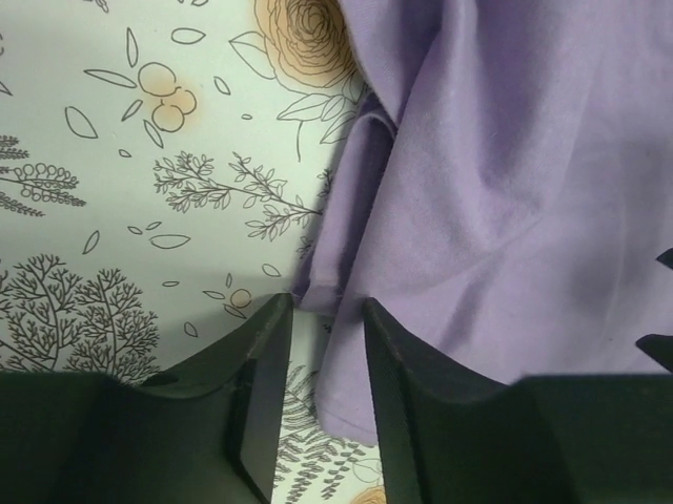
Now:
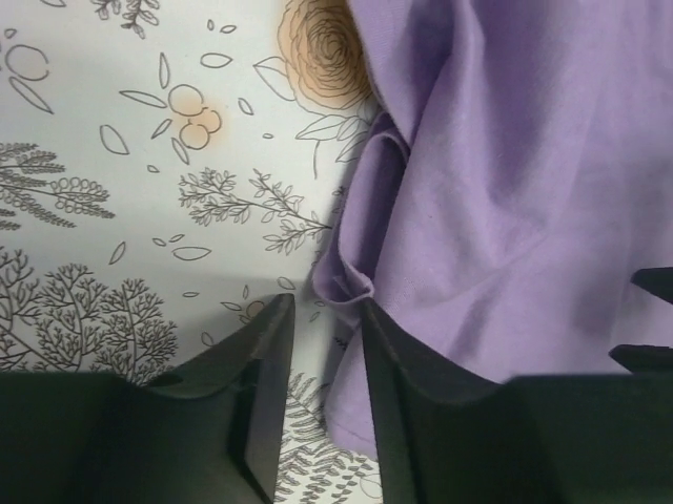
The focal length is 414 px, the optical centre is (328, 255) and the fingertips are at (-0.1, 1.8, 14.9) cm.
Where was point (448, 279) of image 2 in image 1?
[437, 264]
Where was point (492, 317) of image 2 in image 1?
[485, 301]
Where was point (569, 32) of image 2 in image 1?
[566, 2]
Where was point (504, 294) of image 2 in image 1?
[497, 278]
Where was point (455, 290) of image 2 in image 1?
[445, 274]
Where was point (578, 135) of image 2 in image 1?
[575, 113]
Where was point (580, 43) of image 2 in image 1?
[578, 13]
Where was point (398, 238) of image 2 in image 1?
[382, 223]
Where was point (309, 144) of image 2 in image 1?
[291, 125]
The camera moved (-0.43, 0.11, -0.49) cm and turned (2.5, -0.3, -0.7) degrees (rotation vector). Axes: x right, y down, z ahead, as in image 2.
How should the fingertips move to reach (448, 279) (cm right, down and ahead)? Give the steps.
Same point in image 1: (437, 264)
Lens distortion: small
Corrected for the turn = (437, 264) rotated by (-2.5, 0.3, 0.7) degrees = (439, 283)
Disparity in x = 439 − 448 = -9 px, too small to triangulate
Depth by eye ≈ 15.3 cm
Right of the camera = (x − centre x) × depth / focal length = (448 − 328) × 15.3 / 414 = 4.4 cm
Down from the camera = (y − centre y) × depth / focal length = (279 − 255) × 15.3 / 414 = 0.9 cm
Offset = (right, down, depth) − fingertips = (4.4, 0.9, 15.3) − (-0.1, 1.8, 14.9) = (4.5, -0.9, 0.4) cm
Between the fingers? maybe
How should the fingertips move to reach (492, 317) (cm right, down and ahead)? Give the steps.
Same point in image 1: (485, 301)
Lens distortion: small
Corrected for the turn = (485, 301) rotated by (-2.5, 0.3, 0.7) degrees = (488, 321)
Disparity in x = 488 − 492 = -4 px, too small to triangulate
Depth by eye ≈ 19.1 cm
Right of the camera = (x − centre x) × depth / focal length = (492 − 328) × 19.1 / 414 = 7.6 cm
Down from the camera = (y − centre y) × depth / focal length = (317 − 255) × 19.1 / 414 = 2.9 cm
Offset = (right, down, depth) − fingertips = (7.6, 2.9, 19.1) − (-0.1, 1.8, 14.9) = (7.7, 1.1, 4.2) cm
Between the fingers? no
